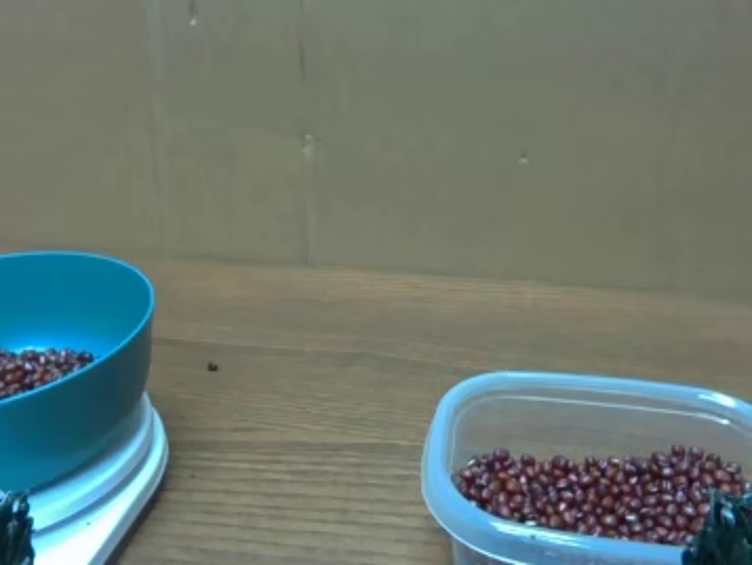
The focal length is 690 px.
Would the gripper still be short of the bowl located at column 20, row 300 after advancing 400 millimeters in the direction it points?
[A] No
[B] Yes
[A] No

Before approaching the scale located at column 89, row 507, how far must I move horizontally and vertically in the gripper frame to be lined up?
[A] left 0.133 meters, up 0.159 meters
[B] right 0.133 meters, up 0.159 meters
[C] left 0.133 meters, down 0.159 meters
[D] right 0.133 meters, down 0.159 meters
[C] left 0.133 meters, down 0.159 meters

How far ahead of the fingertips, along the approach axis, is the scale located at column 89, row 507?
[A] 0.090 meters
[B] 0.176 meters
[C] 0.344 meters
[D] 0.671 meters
[B] 0.176 meters

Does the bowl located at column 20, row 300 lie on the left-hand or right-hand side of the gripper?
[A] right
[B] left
[B] left

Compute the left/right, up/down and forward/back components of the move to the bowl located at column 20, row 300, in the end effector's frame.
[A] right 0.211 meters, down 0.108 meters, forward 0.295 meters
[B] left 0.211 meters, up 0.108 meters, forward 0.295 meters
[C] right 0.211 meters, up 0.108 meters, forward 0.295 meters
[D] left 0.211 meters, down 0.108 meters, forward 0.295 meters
[D] left 0.211 meters, down 0.108 meters, forward 0.295 meters

